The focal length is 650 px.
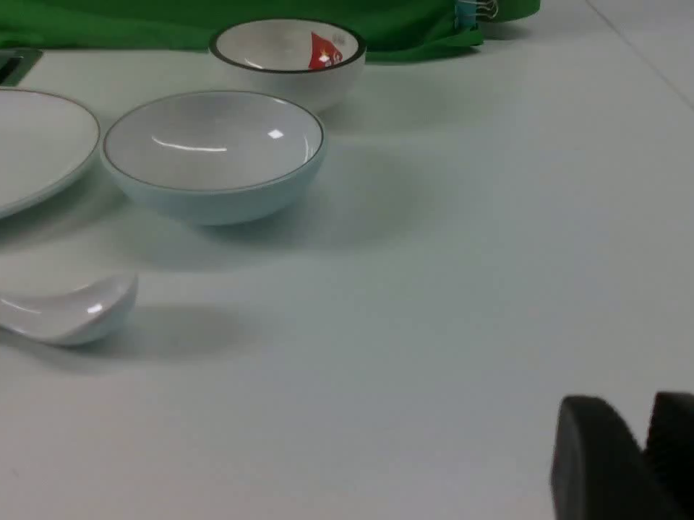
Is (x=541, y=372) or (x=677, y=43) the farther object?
(x=677, y=43)

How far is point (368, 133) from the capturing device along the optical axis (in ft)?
1.612

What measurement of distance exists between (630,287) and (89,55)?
0.496 meters

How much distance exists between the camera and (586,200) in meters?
0.419

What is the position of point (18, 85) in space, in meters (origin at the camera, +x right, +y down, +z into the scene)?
(-0.262, -0.140, 0.550)

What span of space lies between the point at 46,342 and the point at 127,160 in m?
0.137

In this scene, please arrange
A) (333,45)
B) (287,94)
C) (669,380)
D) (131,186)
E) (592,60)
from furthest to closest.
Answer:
(592,60)
(333,45)
(287,94)
(131,186)
(669,380)

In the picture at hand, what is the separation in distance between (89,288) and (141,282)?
3.7 cm

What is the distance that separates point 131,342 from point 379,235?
0.150m

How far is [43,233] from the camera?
0.388 meters

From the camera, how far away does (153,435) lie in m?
0.275

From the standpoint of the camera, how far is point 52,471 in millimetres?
262

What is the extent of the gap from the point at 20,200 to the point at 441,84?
13.47 inches

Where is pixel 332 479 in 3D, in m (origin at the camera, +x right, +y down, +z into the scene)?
(-0.006, 0.086, 0.257)

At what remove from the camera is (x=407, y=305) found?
338mm

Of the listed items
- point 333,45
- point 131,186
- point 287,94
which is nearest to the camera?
point 131,186

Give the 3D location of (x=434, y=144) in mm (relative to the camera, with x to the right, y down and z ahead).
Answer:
(64, -85, 479)

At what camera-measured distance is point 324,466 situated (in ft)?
0.858

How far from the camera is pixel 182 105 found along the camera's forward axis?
0.437m

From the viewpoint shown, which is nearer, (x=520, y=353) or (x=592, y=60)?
(x=520, y=353)

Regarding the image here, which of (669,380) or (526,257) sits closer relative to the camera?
(669,380)

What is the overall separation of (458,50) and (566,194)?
0.857 ft

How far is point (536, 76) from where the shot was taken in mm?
583
